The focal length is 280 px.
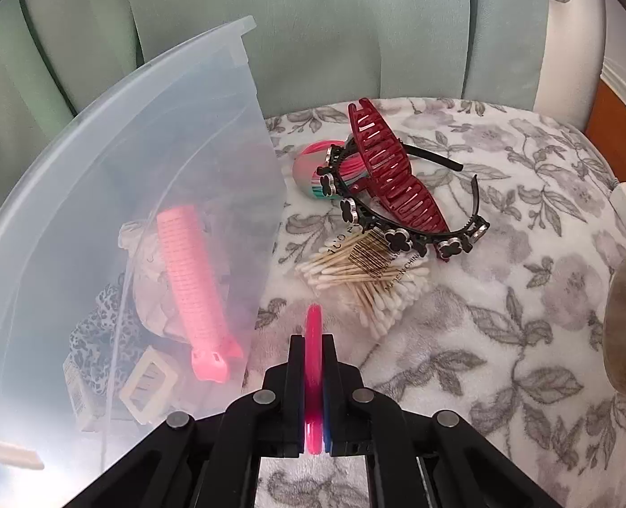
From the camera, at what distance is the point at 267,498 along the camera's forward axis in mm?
140

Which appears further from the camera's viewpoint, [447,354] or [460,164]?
[460,164]

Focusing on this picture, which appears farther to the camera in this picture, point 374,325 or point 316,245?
point 316,245

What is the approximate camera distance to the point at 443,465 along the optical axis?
0.04m

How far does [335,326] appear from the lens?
8.58 inches

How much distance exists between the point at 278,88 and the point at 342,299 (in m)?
0.35

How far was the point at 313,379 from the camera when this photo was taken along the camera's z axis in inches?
3.44

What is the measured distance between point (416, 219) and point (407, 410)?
15.3cm

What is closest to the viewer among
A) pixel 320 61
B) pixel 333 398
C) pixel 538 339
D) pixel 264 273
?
pixel 333 398

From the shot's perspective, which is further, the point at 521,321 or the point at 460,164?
the point at 460,164

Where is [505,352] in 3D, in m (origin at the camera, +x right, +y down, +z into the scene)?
(0.151, 0.074, 0.165)

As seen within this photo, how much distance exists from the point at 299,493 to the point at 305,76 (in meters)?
0.50

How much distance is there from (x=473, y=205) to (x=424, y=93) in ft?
0.74

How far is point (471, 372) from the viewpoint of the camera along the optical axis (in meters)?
0.17

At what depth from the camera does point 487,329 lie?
0.18 m

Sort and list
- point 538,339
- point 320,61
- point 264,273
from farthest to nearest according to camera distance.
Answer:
1. point 320,61
2. point 264,273
3. point 538,339

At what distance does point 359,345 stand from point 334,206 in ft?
0.51

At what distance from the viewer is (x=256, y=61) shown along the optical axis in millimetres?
334

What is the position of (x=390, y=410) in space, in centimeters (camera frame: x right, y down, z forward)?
(2.1, 4.1, 6.2)

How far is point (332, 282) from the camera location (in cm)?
24.0

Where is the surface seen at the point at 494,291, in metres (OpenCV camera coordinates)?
(0.155, 0.030, 0.196)

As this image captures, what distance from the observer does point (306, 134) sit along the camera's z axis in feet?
1.30

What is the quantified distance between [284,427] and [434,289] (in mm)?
186
